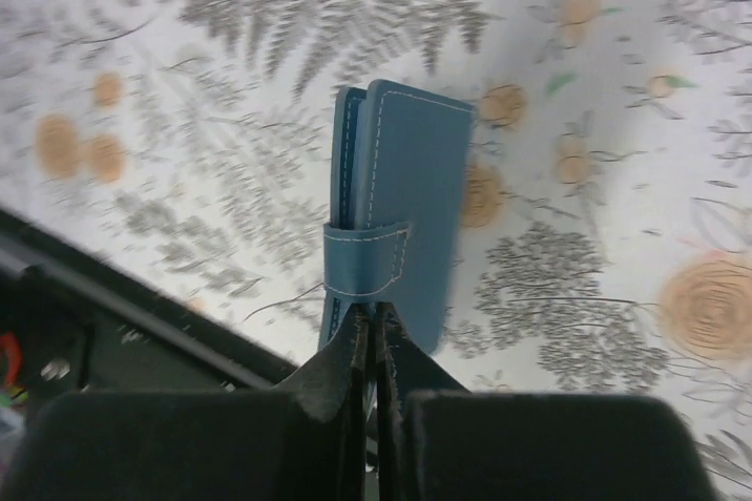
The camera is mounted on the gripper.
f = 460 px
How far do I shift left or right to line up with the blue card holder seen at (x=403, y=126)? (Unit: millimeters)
9 mm right to line up with the blue card holder.

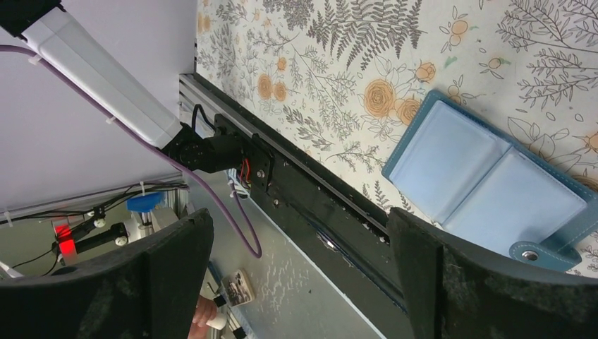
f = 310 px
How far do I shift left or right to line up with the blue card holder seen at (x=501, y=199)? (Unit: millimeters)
159 mm right to line up with the blue card holder.

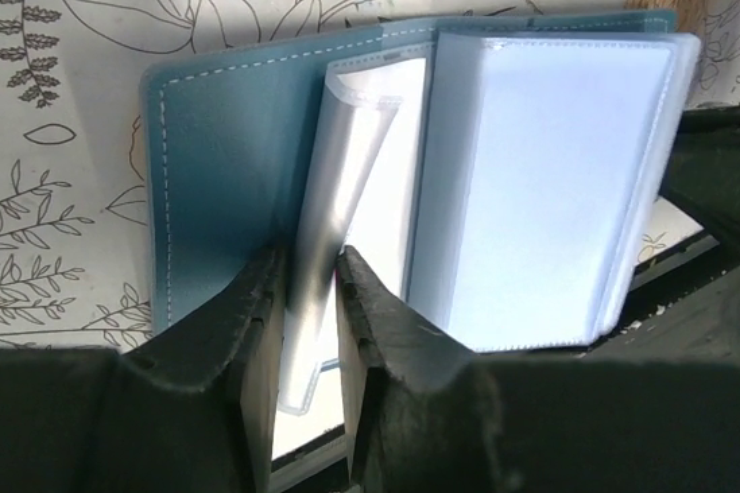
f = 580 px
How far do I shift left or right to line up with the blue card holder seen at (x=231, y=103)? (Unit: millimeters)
17 mm left to line up with the blue card holder.

